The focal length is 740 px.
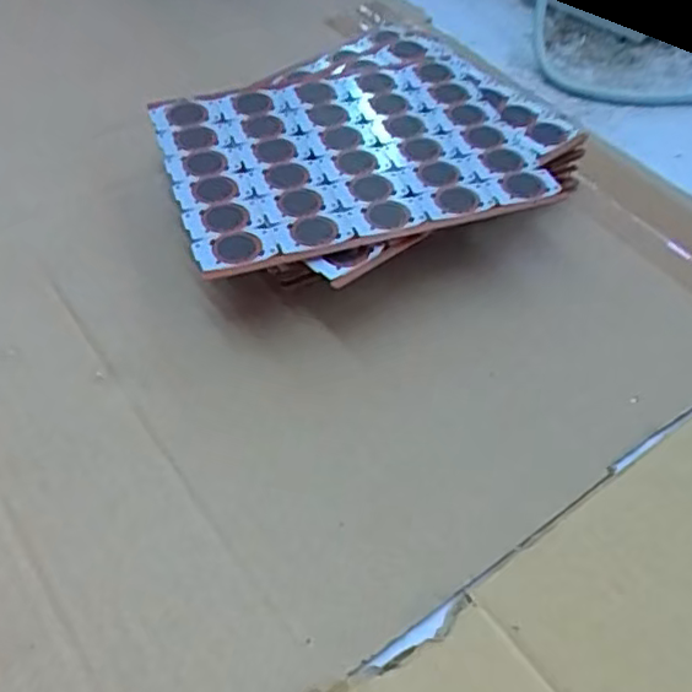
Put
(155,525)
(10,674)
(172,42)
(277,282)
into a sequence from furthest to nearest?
(172,42), (277,282), (155,525), (10,674)

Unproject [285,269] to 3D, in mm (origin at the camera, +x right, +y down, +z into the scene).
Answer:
(-23, -29, 282)

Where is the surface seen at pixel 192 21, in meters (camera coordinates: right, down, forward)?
(-0.103, -0.216, 0.491)

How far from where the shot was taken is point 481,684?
0.687ft

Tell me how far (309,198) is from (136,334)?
85mm

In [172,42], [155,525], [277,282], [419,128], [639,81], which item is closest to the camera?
[155,525]

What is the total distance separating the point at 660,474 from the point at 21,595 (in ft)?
0.693

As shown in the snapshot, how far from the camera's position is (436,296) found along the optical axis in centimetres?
30.4

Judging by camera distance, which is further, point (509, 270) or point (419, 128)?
point (419, 128)

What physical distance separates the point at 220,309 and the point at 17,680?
14.5 cm

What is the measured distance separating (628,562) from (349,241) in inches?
5.75

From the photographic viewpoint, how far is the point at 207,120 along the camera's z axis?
0.313 meters

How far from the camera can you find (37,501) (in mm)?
237

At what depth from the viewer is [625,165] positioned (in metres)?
0.362

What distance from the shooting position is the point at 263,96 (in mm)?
332

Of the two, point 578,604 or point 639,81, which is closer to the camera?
point 578,604

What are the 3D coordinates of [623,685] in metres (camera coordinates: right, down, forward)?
(0.080, 0.097, 0.211)

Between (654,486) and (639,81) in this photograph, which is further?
(639,81)

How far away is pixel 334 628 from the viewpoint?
21.6 cm

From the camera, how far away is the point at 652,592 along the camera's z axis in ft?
0.752

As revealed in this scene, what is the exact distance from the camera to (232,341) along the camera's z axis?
285 millimetres

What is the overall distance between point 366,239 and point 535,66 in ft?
0.799

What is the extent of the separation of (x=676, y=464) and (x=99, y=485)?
19.8 centimetres
